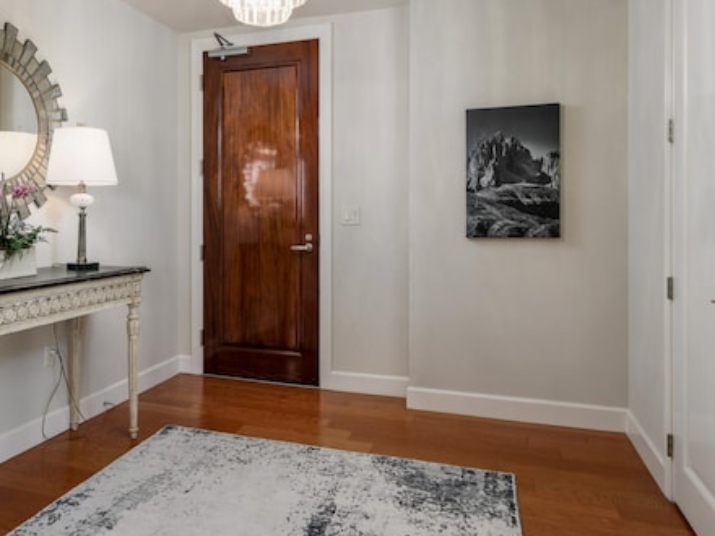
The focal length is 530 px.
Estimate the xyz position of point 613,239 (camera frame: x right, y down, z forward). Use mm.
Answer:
(1453, -171, 3238)

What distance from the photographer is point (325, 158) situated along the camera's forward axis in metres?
3.73

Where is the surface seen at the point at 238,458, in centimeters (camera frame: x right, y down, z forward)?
(-60, 95, 266)

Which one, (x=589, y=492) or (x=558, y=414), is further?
(x=558, y=414)

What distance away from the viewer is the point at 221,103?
3874mm

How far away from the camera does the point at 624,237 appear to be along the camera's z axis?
3.22m

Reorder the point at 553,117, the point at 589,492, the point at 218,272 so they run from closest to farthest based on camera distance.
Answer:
the point at 589,492 → the point at 553,117 → the point at 218,272

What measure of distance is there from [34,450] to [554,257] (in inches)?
122

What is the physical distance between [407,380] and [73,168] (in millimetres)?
2471

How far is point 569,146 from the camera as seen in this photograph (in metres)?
3.24

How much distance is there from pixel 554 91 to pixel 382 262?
149 centimetres

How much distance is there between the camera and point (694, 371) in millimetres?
2246

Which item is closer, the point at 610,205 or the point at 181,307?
the point at 610,205

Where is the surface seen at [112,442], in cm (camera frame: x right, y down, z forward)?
(-132, 94, 279)

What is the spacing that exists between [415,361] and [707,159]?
2.00 meters

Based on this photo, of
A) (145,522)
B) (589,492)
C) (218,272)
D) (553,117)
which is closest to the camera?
(145,522)

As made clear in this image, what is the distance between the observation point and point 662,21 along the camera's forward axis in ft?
8.26

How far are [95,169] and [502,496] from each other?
2450 mm

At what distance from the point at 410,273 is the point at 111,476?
2.08 metres

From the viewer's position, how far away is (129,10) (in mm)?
3342

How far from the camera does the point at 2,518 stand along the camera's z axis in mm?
2038

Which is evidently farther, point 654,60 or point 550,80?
point 550,80

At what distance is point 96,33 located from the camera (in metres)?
3.06
